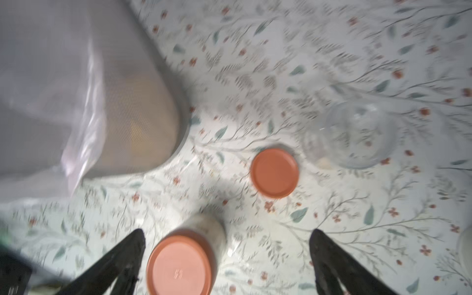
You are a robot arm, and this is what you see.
How far should the hand move laterally to line up with the jar near [185, 256]?
Left 5.0 cm
How far across, left or right, is the lid near [274, 167] from the jaws?
Right 7.7 cm
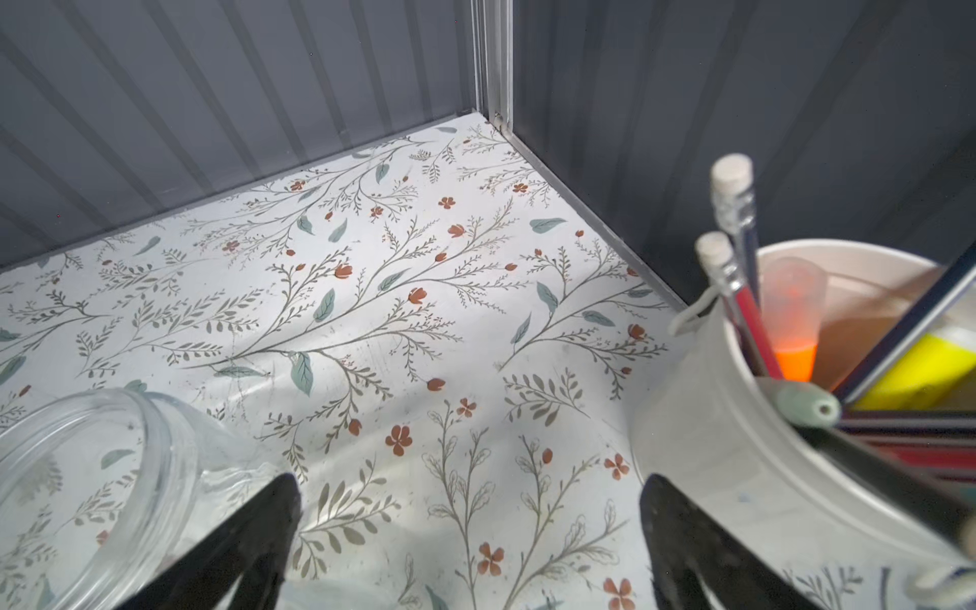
How far should the hand move laterally to line up with the lid near [89, 492]?
Left 23.8 cm
